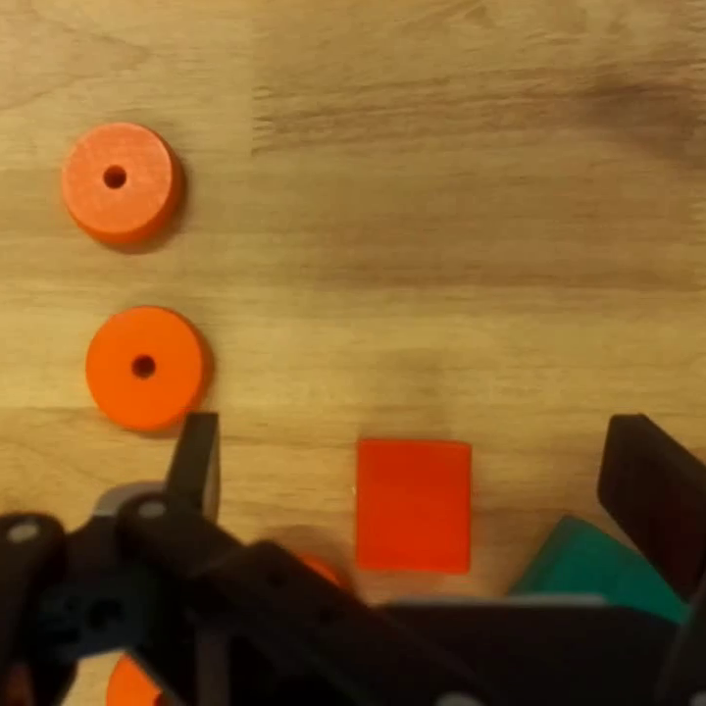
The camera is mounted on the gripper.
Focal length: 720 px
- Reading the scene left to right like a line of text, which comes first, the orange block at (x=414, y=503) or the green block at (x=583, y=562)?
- the orange block
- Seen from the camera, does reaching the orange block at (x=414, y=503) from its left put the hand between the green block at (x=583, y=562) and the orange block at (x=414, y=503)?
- no
